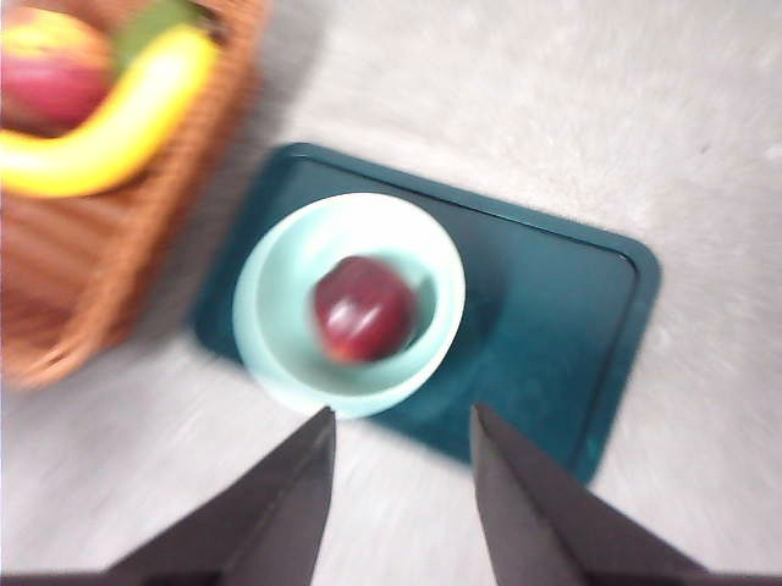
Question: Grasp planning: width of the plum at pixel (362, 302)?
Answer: 5.5cm

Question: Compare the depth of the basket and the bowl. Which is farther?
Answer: the basket

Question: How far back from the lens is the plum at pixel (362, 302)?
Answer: 28.6cm

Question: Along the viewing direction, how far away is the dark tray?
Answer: 33.1cm

